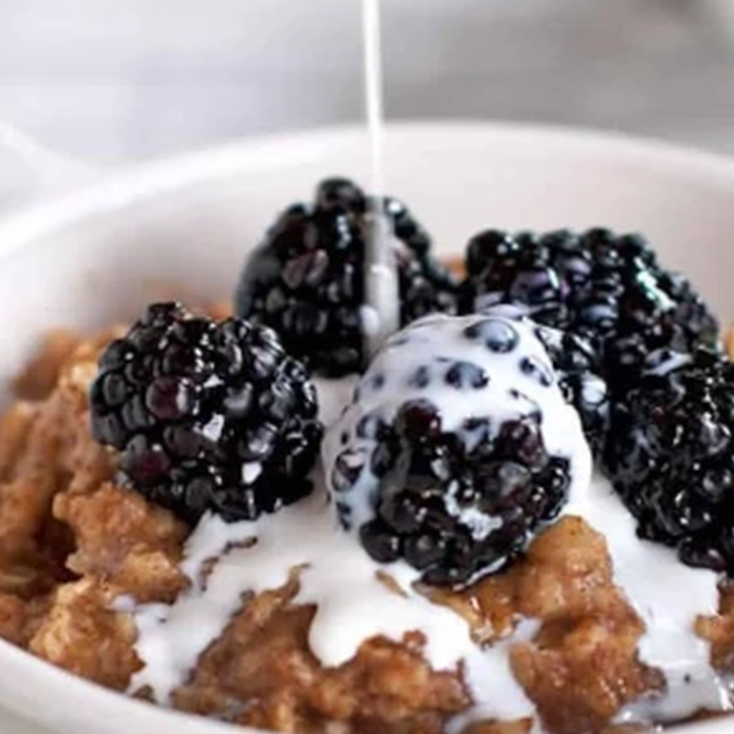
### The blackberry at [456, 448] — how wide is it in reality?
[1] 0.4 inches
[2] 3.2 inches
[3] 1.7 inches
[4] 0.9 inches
4

